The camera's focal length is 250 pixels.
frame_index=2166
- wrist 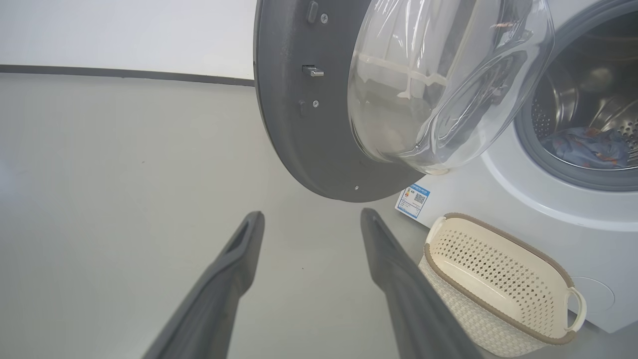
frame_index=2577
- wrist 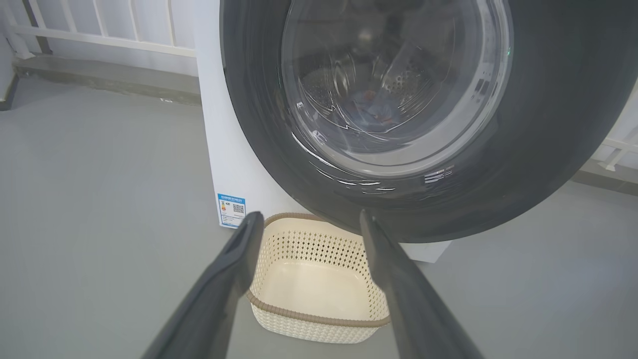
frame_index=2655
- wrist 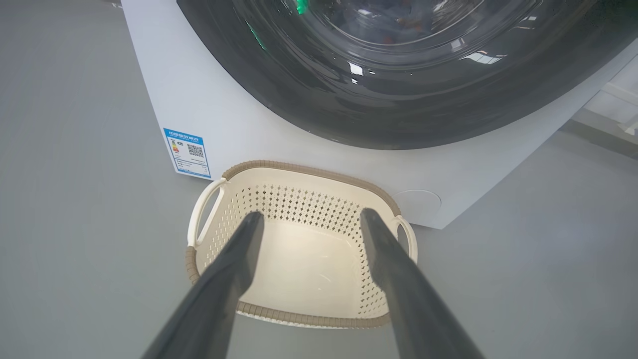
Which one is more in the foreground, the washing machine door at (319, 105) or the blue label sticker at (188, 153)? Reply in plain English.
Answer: The nearer to the camera, of the washing machine door at (319, 105) and the blue label sticker at (188, 153), is the washing machine door.
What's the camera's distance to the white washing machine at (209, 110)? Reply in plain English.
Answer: Relative to the camera, the white washing machine at (209, 110) sits at a depth of 34.7 cm.
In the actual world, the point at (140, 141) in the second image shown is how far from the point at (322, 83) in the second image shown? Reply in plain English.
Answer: distance from the point at (140, 141) in the second image shown to the point at (322, 83) in the second image shown is roughly 73.4 cm
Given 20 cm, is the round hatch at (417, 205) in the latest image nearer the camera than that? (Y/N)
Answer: N.
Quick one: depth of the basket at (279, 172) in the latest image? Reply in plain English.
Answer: The basket at (279, 172) in the latest image sits 39.2 cm from the camera.
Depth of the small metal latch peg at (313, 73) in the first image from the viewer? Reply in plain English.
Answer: The camera is separated from the small metal latch peg at (313, 73) in the first image by 21.3 cm.
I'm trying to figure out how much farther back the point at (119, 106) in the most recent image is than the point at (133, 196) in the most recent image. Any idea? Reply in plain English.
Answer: The additional distance from the camera to the point at (119, 106) in the most recent image, beyond the point at (133, 196) in the most recent image, is 10.4 cm.
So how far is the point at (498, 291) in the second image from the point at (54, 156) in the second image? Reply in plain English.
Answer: Measured point to point, the point at (498, 291) in the second image and the point at (54, 156) in the second image are 131.4 cm apart.
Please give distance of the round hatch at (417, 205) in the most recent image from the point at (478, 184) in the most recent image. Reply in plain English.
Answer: The distance from the round hatch at (417, 205) in the most recent image to the point at (478, 184) in the most recent image is 10.9 cm.
